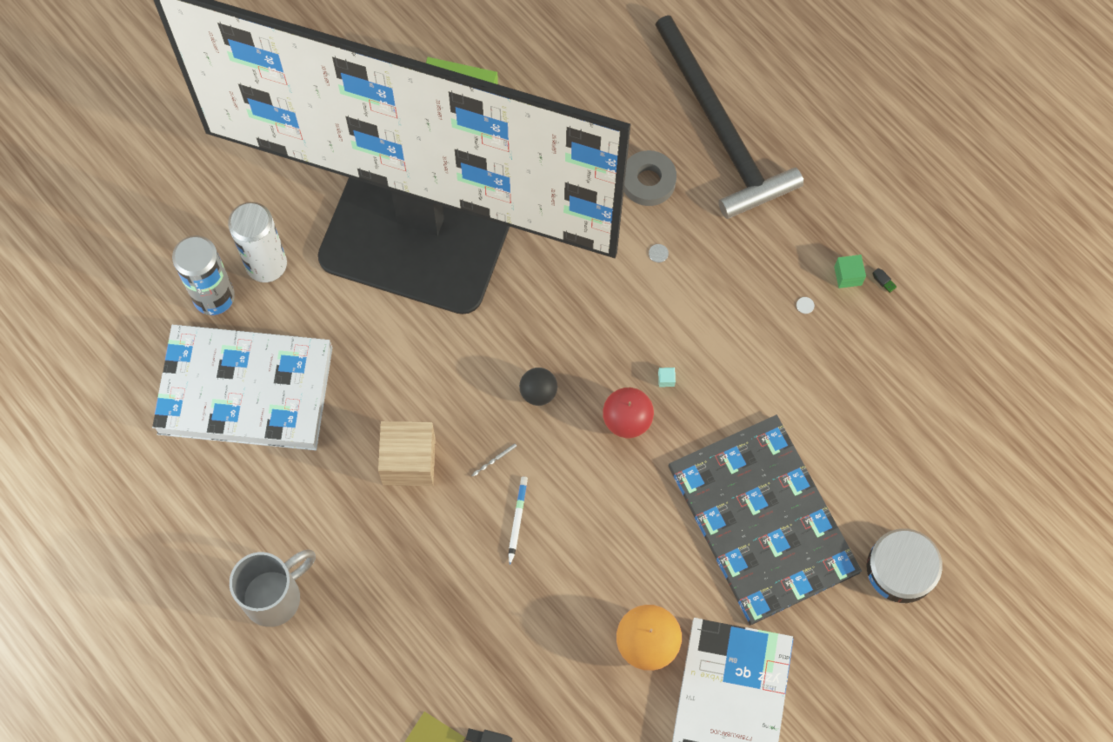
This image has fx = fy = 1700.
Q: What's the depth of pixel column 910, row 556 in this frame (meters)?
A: 2.0 m
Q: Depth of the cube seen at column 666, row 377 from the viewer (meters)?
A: 2.1 m
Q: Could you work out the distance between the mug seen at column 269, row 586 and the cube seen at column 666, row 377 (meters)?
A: 0.5 m
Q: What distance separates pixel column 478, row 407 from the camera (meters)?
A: 2.1 m
